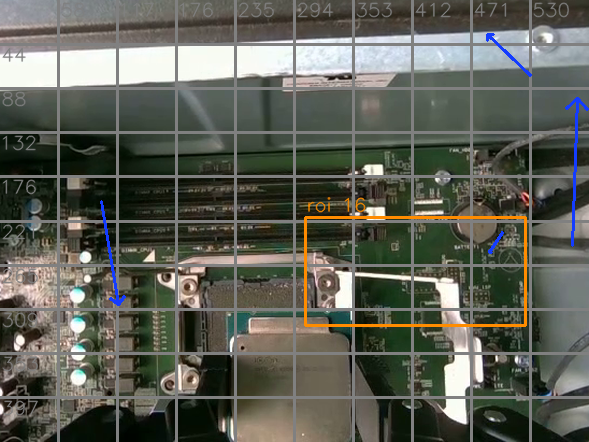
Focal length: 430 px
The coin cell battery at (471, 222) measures 2 centimeters across.
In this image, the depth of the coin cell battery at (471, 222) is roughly 21 centimeters.
